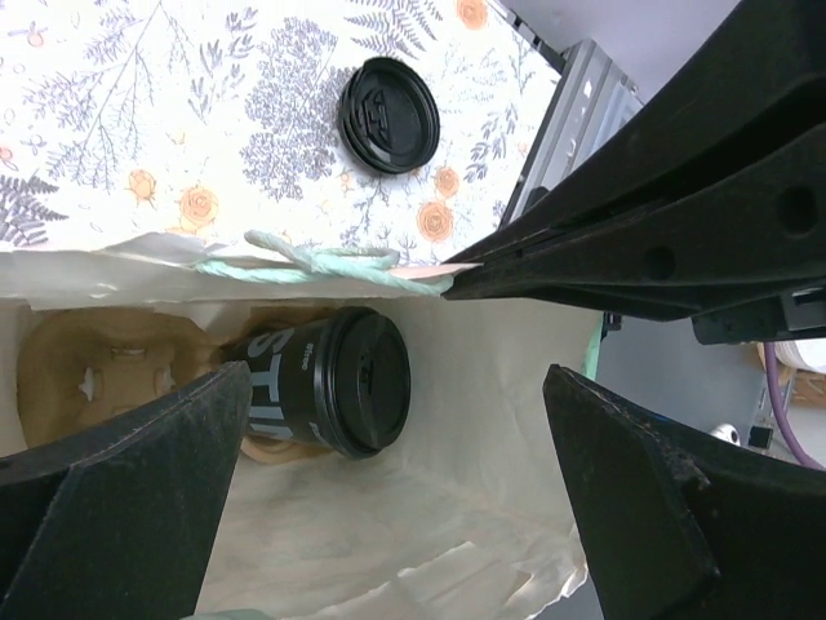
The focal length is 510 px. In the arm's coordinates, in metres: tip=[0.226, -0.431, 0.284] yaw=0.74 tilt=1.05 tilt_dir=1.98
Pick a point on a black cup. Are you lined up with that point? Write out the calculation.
Black cup: at (331, 377)
Where the gripper would land if lowered vertically: (263, 366)
Error right in the picture ≈ 0.026 m
Error up in the picture ≈ -0.004 m
Picture right, in the arm's axes = (cos(yaw), sin(yaw)) = (cos(0.74), sin(0.74)) = (0.738, 0.674)
Picture up, in the arm's axes = (-sin(yaw), cos(yaw)) = (-0.674, 0.738)
Move = error right · picture right + error up · picture up = 0.026 · (0.738, 0.674) + (-0.004) · (-0.674, 0.738) = (0.022, 0.015) m
Target = tip + move = (0.226, -0.431) + (0.022, 0.015) = (0.248, -0.416) m
Distance to move = √(0.022² + 0.015²) = 0.027 m
Lined up (within 0.02 m)? 0.027 ≥ 0.02, so no
